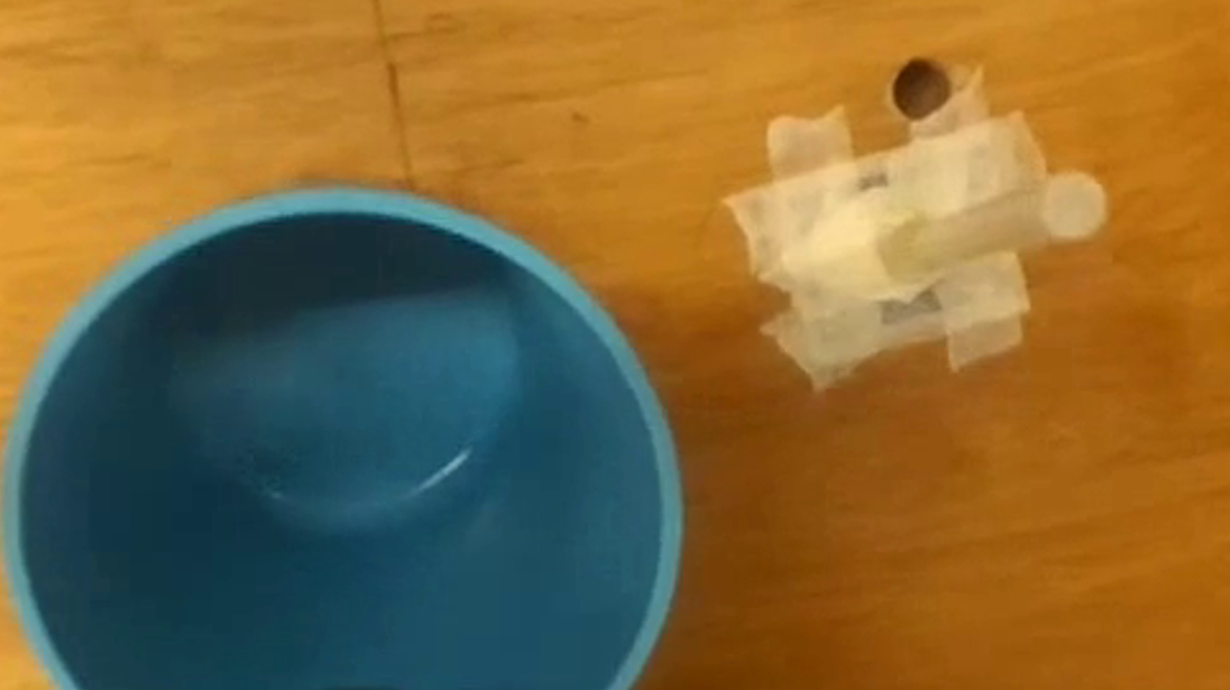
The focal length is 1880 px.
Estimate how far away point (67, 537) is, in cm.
22.7
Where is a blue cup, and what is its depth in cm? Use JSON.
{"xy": [341, 451], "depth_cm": 29.6}
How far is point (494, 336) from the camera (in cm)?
29.0
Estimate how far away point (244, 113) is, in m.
0.279
